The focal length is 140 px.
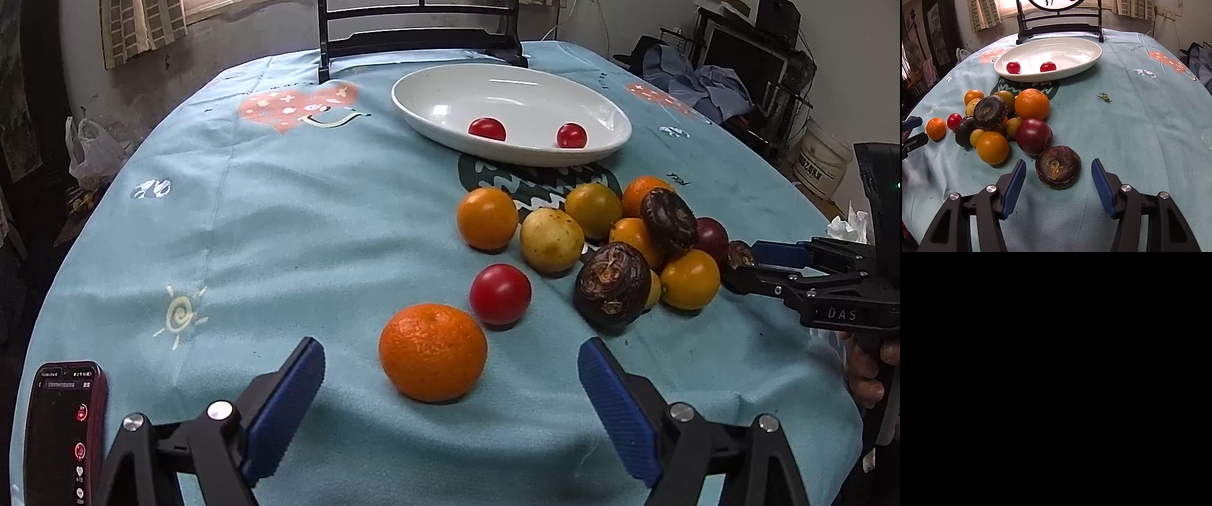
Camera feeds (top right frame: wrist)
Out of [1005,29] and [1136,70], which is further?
[1005,29]

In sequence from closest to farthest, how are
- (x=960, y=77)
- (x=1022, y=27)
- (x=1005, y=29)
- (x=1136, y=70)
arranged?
(x=1136, y=70)
(x=960, y=77)
(x=1022, y=27)
(x=1005, y=29)

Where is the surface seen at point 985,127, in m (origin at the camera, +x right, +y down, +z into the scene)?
(-0.076, 0.001, 0.132)

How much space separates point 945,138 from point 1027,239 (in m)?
0.215

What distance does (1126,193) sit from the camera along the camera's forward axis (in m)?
0.066

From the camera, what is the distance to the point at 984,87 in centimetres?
27.3

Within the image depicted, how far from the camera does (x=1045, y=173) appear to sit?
0.117 m

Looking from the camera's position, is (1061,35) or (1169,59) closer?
(1169,59)

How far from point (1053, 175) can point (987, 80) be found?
293 mm

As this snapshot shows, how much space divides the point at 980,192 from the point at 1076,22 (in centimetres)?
124.3

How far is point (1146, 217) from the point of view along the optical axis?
8.3cm

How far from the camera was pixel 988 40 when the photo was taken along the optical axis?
1.137m

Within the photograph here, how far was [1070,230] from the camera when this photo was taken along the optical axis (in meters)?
0.092

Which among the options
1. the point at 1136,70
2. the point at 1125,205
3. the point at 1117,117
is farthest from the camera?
the point at 1136,70

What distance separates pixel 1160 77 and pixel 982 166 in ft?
1.157

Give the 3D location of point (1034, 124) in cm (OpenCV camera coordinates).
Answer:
(-2.3, -0.1, 13.5)

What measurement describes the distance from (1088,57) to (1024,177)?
11.58 inches

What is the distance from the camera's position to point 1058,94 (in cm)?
21.9

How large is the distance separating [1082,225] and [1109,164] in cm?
6.5

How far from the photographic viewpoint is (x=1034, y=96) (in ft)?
0.536

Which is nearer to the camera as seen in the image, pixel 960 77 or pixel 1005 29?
pixel 960 77

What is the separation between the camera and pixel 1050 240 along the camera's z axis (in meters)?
0.087

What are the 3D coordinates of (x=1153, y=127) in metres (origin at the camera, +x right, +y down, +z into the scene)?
(0.126, 0.002, 0.147)
